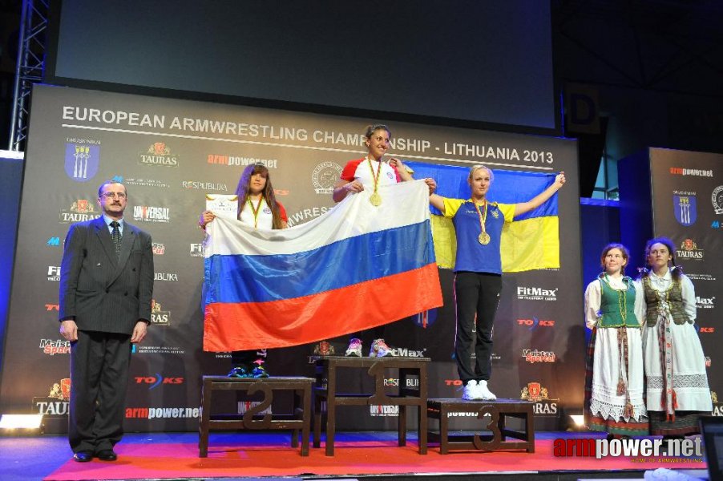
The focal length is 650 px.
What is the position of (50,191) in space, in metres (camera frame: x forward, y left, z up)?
(4.92, 2.36, 0.37)

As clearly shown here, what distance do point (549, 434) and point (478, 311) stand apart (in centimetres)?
150

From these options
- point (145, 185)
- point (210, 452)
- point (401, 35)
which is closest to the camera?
point (210, 452)

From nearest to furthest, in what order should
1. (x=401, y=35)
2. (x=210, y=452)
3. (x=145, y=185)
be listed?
1. (x=210, y=452)
2. (x=145, y=185)
3. (x=401, y=35)

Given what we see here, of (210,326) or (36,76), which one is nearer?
(210,326)

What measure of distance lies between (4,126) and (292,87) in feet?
13.3

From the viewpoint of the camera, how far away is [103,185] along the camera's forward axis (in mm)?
3818

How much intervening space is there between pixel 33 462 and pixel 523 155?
454 centimetres

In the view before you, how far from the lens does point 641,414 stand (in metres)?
4.35

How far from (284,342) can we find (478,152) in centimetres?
274

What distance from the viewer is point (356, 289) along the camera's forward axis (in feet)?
13.9

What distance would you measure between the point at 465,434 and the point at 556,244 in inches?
65.1

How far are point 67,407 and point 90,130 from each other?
6.88 feet

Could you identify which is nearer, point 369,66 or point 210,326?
point 210,326

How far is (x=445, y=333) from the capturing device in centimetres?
550

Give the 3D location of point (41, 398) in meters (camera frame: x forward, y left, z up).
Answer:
(4.67, 2.31, -1.14)

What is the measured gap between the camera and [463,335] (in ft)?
14.0

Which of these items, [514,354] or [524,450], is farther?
[514,354]

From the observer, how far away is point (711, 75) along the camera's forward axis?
991 cm

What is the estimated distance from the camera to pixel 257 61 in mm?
5676

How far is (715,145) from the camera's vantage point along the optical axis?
9750 millimetres

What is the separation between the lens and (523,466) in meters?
3.54

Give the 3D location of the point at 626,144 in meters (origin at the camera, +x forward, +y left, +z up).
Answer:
(9.46, -3.86, 1.40)
